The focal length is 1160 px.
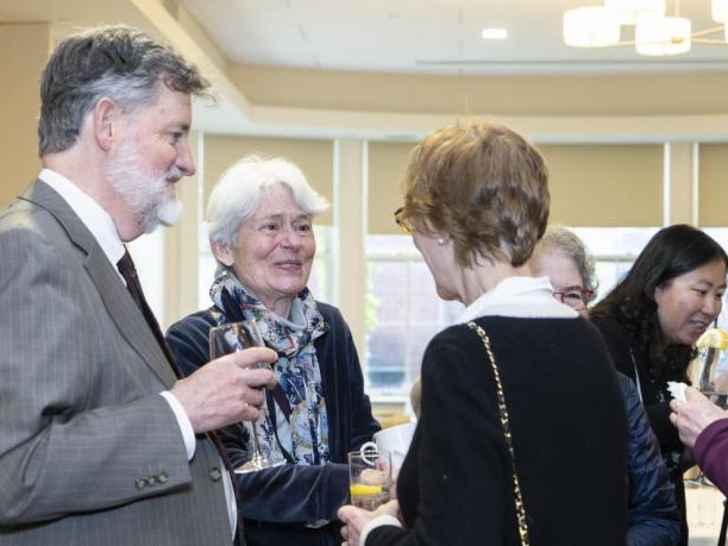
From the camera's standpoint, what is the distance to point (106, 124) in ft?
6.35

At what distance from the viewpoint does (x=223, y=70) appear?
10324 mm

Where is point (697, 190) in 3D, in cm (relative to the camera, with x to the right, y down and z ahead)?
(346, -85, 1203)

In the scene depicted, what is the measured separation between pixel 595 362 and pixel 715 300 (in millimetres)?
1850

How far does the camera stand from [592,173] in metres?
12.1

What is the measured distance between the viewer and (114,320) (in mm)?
1834

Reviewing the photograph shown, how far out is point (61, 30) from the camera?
7.58 meters

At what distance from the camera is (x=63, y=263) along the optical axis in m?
1.75

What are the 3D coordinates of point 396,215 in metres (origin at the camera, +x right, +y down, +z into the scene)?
(0.05, -0.09, 1.86)

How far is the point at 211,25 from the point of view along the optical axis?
932 centimetres

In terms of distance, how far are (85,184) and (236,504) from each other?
631 millimetres

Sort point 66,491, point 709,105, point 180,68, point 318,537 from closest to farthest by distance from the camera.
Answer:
point 66,491 → point 180,68 → point 318,537 → point 709,105

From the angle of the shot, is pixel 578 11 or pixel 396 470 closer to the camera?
pixel 396 470

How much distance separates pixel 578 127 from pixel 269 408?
928 cm

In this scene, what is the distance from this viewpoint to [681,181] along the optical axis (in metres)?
12.0

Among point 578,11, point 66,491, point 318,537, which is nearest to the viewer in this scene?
point 66,491

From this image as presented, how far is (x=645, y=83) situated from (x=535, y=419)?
10368 millimetres

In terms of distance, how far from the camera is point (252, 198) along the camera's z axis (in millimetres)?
2804

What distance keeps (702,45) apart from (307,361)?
825 cm

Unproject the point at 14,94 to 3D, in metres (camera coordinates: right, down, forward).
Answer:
(-2.25, -1.15, 7.47)

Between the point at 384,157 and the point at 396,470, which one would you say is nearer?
the point at 396,470

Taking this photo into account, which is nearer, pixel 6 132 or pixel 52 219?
pixel 52 219

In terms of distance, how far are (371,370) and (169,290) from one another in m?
2.51
